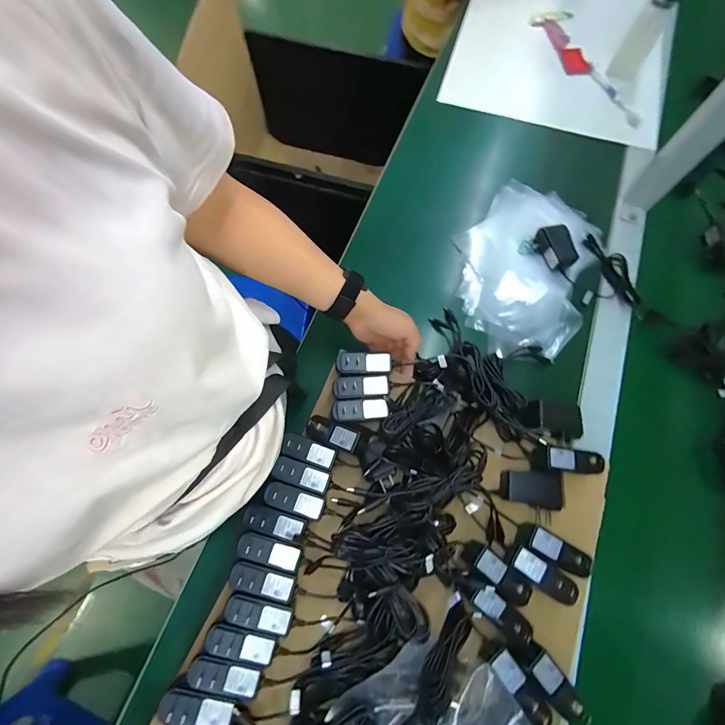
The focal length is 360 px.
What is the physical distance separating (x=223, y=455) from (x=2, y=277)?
236mm

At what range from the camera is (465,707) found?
36.8 centimetres

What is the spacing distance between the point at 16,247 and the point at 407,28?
124.8cm

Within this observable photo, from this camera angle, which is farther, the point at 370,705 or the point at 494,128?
the point at 494,128

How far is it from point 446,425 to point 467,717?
29.8 cm

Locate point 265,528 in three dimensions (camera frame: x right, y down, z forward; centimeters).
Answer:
(-11.0, 18.9, 41.2)

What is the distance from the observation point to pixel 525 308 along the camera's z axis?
55.8cm

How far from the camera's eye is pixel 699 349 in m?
0.533

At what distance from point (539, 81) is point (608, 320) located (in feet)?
2.038

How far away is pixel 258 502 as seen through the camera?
0.419 meters

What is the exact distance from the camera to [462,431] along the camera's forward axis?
43.8 centimetres

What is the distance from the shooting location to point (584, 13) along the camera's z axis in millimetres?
956

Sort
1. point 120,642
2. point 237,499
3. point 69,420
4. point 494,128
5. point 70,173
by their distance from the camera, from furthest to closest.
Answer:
point 120,642 > point 494,128 > point 237,499 > point 69,420 > point 70,173

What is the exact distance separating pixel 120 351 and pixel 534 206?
26.24 inches

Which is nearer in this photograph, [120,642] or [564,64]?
[564,64]

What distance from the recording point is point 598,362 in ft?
1.772

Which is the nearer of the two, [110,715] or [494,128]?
[494,128]

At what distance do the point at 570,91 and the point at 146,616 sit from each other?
1798 mm

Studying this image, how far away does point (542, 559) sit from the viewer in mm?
405

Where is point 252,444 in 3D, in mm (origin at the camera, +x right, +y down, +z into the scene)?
(-109, 80, 356)

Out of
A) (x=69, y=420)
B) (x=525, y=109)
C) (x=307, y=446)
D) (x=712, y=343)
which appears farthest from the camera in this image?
(x=525, y=109)

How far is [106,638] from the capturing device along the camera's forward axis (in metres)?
1.049

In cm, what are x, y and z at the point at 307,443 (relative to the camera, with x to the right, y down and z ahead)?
(-6.8, 10.0, 44.6)
